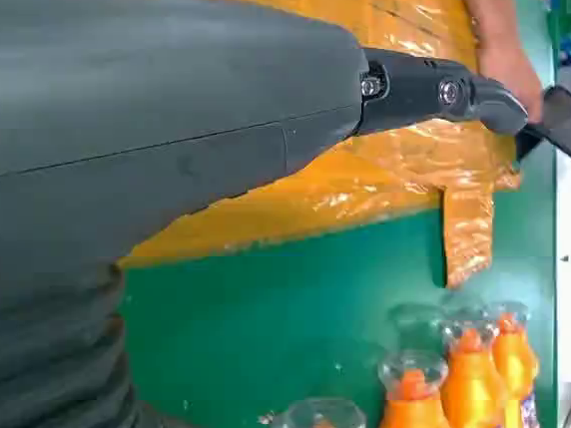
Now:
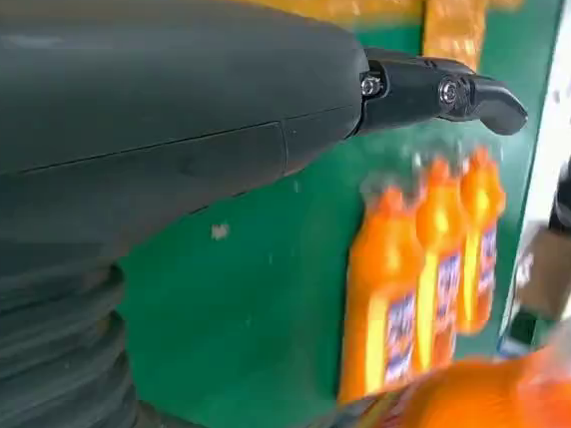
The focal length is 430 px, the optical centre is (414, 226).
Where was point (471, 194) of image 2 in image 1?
[503, 360]
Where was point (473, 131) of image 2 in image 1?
[496, 298]
